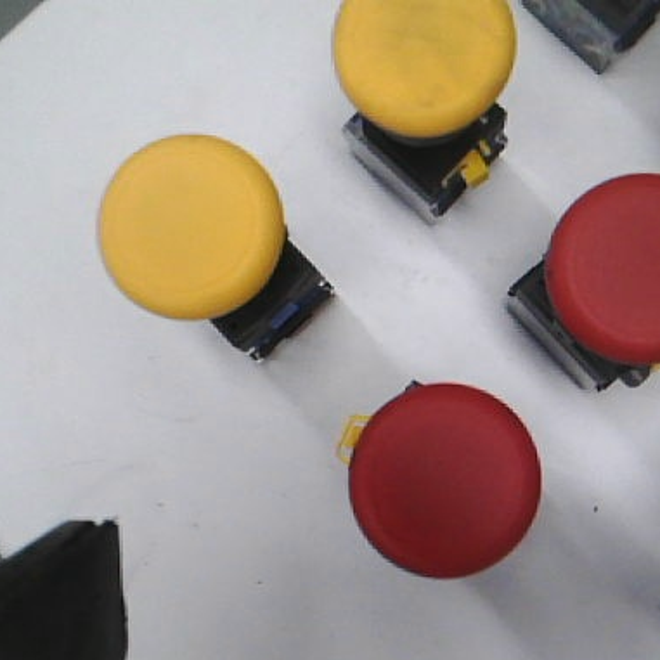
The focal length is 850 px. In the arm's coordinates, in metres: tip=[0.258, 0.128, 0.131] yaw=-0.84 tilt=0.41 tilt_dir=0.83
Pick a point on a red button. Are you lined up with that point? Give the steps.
Red button: at (442, 472)
Where the gripper would land: (412, 561)
Error right in the image ≈ 0.005 m
Error up in the image ≈ 0.018 m
Image right, in the arm's axes = (cos(yaw), sin(yaw)) = (cos(-0.84), sin(-0.84)) = (0.667, -0.745)
Image up, in the arm's axes = (-sin(yaw), cos(yaw)) = (0.745, 0.667)
Move = error right × image right + error up × image up = 0.005 × (0.667, -0.745) + 0.018 × (0.745, 0.667) = (0.017, 0.008) m
New position = tip + move = (0.258, 0.128) + (0.017, 0.008) = (0.275, 0.136) m
Distance to move = √(0.017² + 0.008²) = 0.019 m
Lined up (within 0.02 m)? 0.019 < 0.02, so yes
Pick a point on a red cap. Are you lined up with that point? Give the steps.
Red cap: at (643, 264)
Where the gripper would land: (412, 561)
Error right in the image ≈ 0.043 m
Error up in the image ≈ 0.060 m
Image right, in the arm's axes = (cos(yaw), sin(yaw)) = (cos(-0.84), sin(-0.84)) = (0.667, -0.745)
Image up, in the arm's axes = (-sin(yaw), cos(yaw)) = (0.745, 0.667)
Move = error right × image right + error up × image up = 0.043 × (0.667, -0.745) + 0.060 × (0.745, 0.667) = (0.073, 0.008) m
New position = tip + move = (0.258, 0.128) + (0.073, 0.008) = (0.331, 0.136) m
Distance to move = √(0.073² + 0.008²) = 0.073 m
Lined up (within 0.02 m)? 0.073 ≥ 0.02, so no
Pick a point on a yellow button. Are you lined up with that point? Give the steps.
Yellow button: at (193, 232)
Where the gripper would land: (412, 561)
Error right in the image ≈ -0.047 m
Error up in the image ≈ 0.063 m
Image right, in the arm's axes = (cos(yaw), sin(yaw)) = (cos(-0.84), sin(-0.84)) = (0.667, -0.745)
Image up, in the arm's axes = (-sin(yaw), cos(yaw)) = (0.745, 0.667)
Move = error right × image right + error up × image up = -0.047 × (0.667, -0.745) + 0.063 × (0.745, 0.667) = (0.016, 0.077) m
New position = tip + move = (0.258, 0.128) + (0.016, 0.077) = (0.274, 0.205) m
Distance to move = √(0.016² + 0.077²) = 0.079 m
Lined up (within 0.02 m)? 0.079 ≥ 0.02, so no
